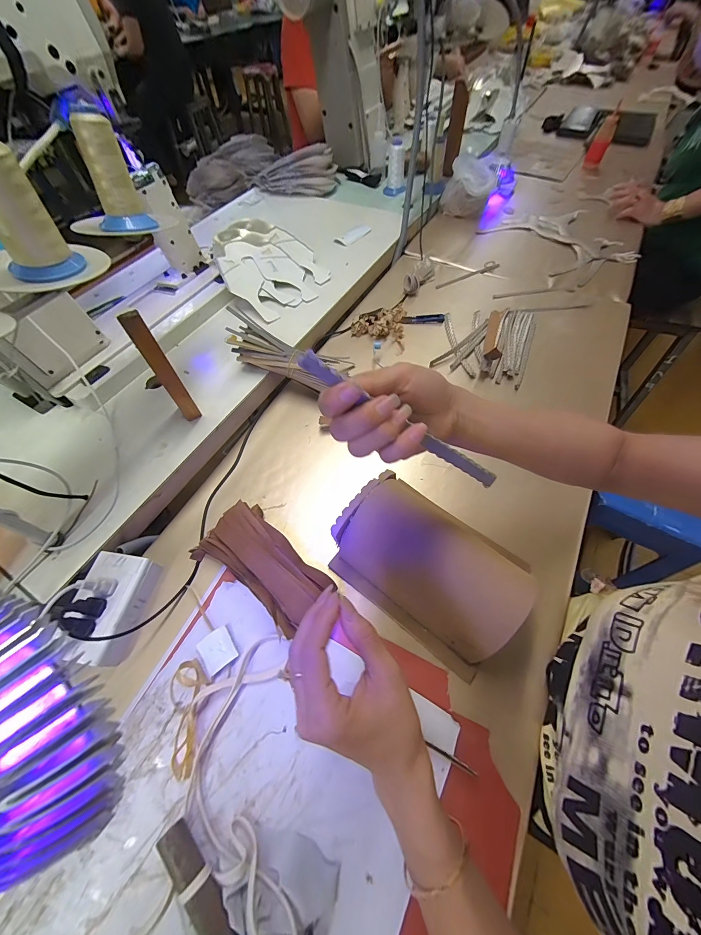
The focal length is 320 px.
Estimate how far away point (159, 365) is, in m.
0.45
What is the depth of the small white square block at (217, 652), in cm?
37.9
